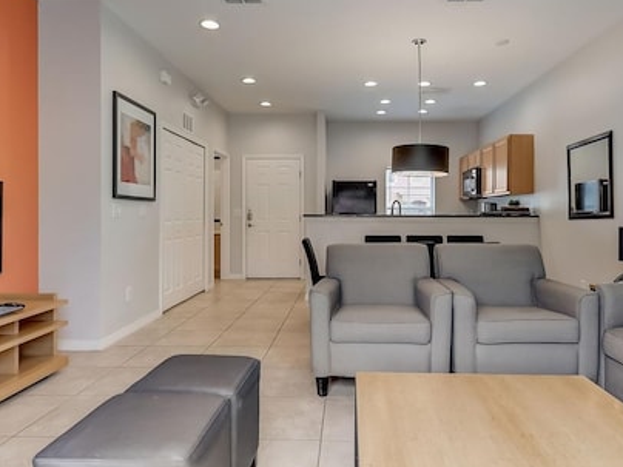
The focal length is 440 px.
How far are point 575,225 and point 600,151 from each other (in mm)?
847

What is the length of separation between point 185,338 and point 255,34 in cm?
284

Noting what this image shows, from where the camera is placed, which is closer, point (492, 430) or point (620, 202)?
point (492, 430)

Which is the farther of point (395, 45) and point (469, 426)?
point (395, 45)

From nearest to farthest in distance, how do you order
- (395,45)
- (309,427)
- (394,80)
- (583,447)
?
(583,447) → (309,427) → (395,45) → (394,80)

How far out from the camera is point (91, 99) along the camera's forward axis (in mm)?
3611

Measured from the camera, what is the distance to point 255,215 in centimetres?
745

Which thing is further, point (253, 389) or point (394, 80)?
point (394, 80)

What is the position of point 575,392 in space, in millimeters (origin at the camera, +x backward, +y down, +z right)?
(-1703, 639, 1069)

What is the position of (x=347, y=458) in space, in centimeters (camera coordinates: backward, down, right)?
(-200, 102, 17)

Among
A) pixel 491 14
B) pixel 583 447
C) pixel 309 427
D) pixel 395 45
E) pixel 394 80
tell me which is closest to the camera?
pixel 583 447

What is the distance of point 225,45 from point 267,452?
147 inches

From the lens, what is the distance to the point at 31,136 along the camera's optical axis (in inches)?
142

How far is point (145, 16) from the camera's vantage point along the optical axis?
3780 mm

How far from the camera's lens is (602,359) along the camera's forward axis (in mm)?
2428

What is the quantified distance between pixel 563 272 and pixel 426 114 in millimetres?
3621

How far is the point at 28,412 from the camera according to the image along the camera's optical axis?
102 inches

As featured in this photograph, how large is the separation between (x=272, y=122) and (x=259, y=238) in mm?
1969

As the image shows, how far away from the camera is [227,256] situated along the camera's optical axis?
749 cm

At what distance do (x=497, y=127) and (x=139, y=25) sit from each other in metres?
5.18

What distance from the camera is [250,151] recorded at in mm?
7451

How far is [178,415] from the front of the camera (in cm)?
139

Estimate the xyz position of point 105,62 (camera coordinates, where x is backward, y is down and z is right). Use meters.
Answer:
(-3.66, -1.41, -1.67)
